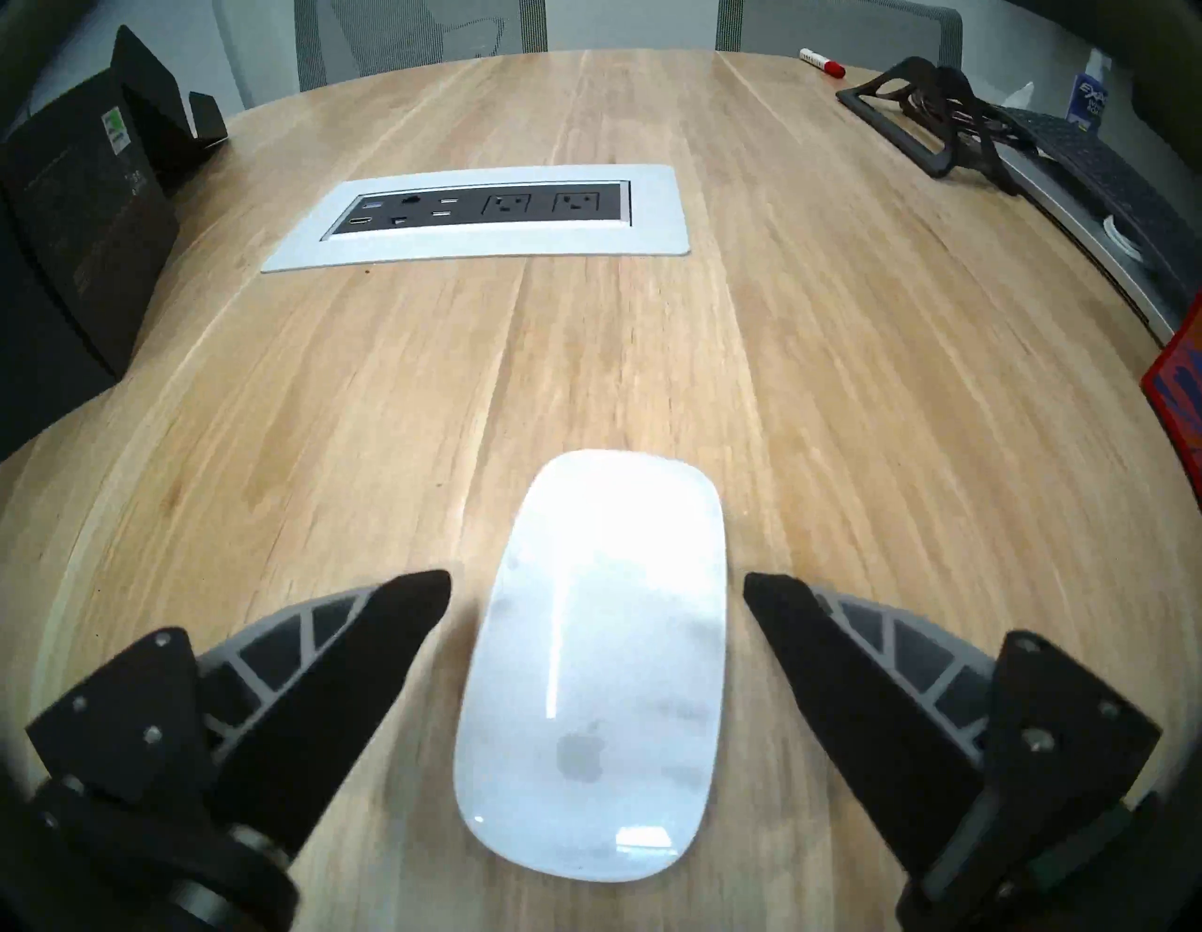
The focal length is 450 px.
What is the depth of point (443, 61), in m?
0.66
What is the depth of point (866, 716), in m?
0.07
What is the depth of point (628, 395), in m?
0.17
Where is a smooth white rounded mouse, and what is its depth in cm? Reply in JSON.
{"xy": [586, 742], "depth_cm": 9.2}
